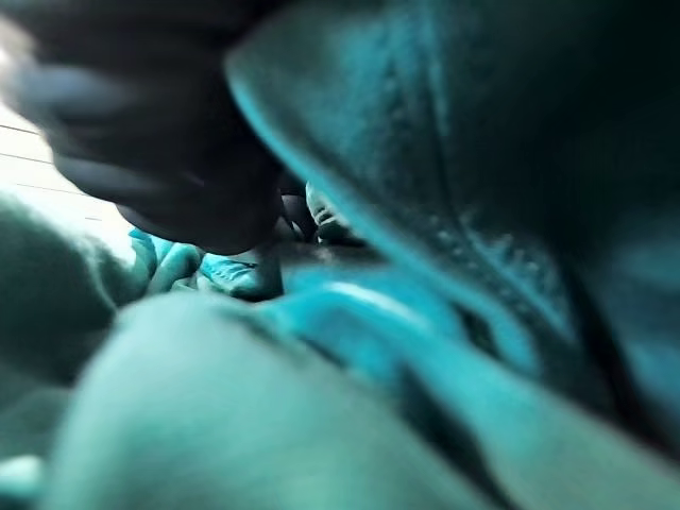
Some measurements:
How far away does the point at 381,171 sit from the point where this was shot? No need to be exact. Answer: 5 cm
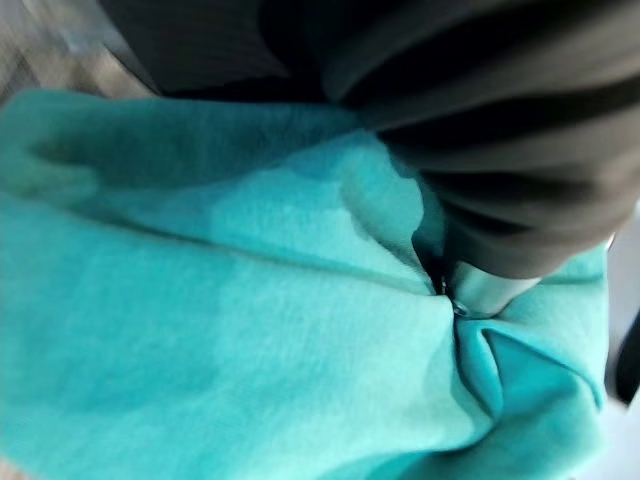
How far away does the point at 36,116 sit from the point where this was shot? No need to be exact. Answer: 8 cm
